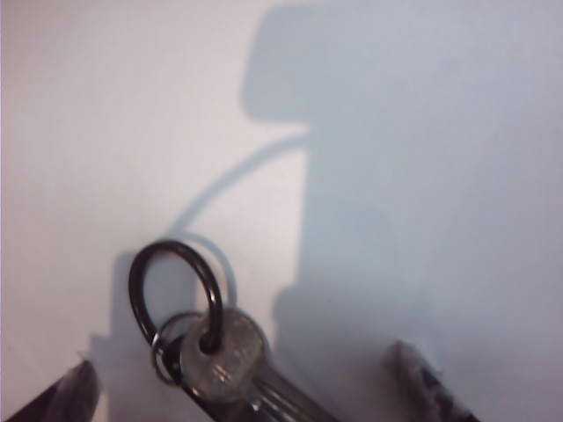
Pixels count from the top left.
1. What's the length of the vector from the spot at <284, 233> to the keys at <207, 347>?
about 37 millimetres
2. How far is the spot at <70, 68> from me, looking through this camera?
about 126 millimetres
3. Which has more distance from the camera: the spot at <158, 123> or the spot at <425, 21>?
the spot at <158, 123>
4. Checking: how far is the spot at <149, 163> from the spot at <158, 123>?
about 12 millimetres
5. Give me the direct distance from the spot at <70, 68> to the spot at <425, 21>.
about 105 millimetres
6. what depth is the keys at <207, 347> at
about 108 millimetres
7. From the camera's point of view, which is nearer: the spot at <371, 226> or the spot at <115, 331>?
the spot at <371, 226>
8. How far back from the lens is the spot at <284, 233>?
about 110 millimetres
